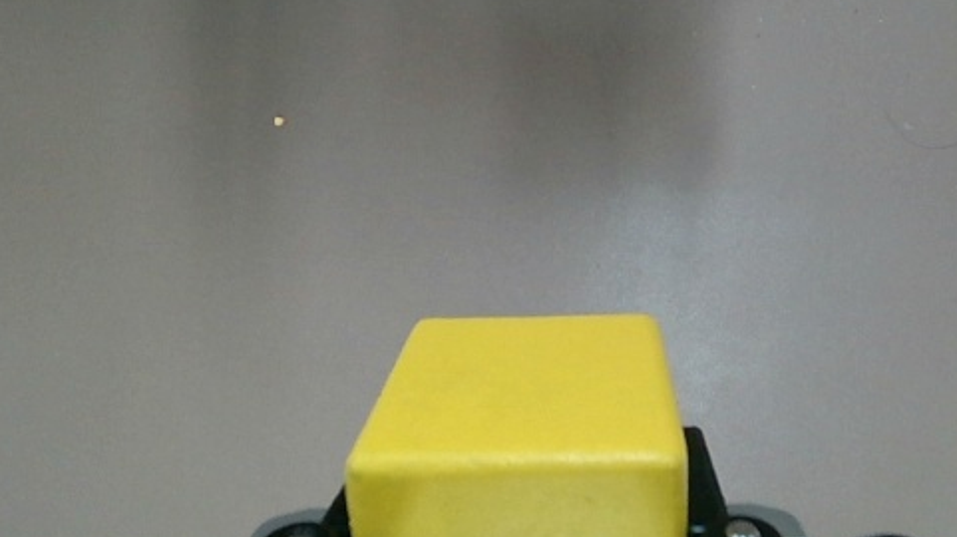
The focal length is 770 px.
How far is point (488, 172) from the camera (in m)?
0.366
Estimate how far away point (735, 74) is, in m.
0.356
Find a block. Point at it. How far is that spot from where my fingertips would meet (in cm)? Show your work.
Where the fingertips would meet: pixel (539, 464), depth ≈ 16.4 cm
Block: pixel (516, 468), depth ≈ 10.7 cm
Ahead = object depth − fingertip depth = 10.7 − 16.4 = -5.7 cm
Right of the fingertips ≈ 0.1 cm
Down from the fingertips ≈ -2.0 cm
Distance = √(ahead² + right² + down²) = √((-5.7)² + 0.1² + (-2.0)²) = 6.0 cm
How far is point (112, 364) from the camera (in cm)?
38.4
